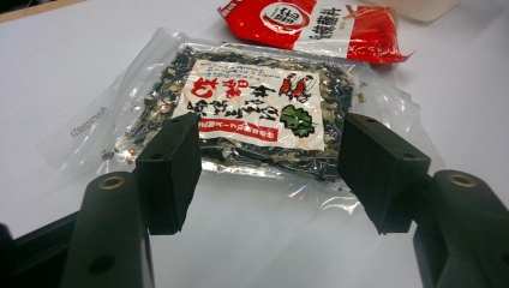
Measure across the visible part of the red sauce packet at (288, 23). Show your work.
Physical span: about 19.6 cm
Endpoints: (224, 16), (397, 37)
Apparent span = sqrt((397 - 224)^2 + (37 - 16)^2) = 174 px
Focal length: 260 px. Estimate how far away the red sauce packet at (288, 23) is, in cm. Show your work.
Distance = focal length * physical span / apparent span = 260 * 19.6 / 174 = 29.3 cm
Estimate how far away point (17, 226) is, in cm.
15.8
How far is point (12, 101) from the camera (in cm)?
22.6
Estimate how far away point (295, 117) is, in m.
0.21
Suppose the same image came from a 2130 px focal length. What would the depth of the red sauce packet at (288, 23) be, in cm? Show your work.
Distance = focal length * physical span / apparent span = 2130 * 19.6 / 174 = 239.9 cm
